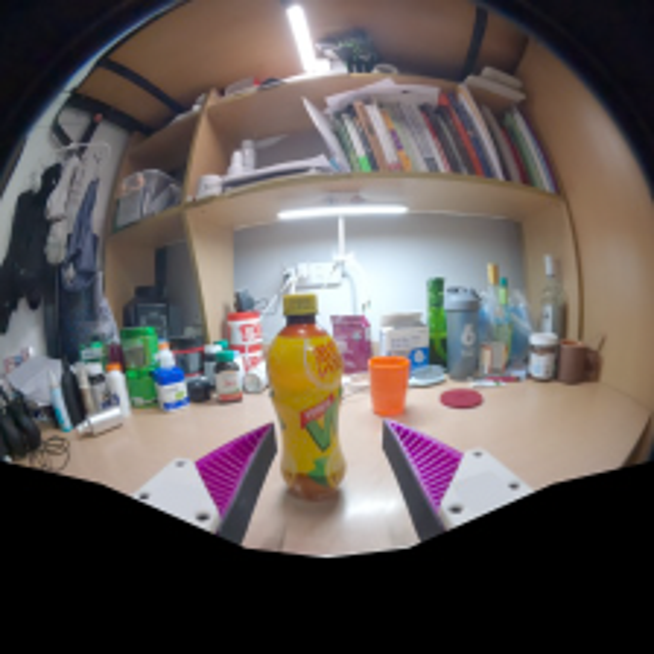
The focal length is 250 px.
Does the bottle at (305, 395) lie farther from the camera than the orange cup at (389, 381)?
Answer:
No.
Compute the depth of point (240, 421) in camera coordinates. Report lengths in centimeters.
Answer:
Estimated at 41.5 centimeters.
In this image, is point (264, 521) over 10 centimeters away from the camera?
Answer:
Yes.
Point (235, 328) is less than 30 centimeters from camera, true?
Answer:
No.
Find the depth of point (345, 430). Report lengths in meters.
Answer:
Close to 0.380 meters.
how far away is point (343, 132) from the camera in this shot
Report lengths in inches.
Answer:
About 19.7 inches.
